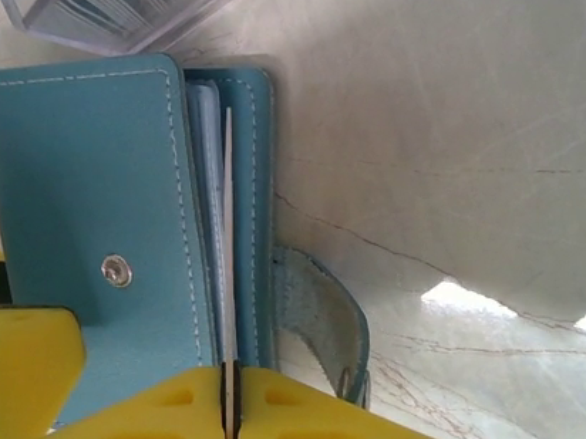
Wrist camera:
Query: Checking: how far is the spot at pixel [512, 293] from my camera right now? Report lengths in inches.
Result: around 4.5 inches
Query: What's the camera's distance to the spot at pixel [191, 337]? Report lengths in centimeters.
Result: around 13.2 centimeters
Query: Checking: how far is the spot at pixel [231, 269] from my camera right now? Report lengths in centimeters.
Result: around 12.1 centimeters
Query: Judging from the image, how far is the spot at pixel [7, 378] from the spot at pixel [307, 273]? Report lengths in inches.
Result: around 2.7 inches
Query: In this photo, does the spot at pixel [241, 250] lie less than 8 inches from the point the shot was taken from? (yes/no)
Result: yes
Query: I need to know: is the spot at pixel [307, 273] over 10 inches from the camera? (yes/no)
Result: no
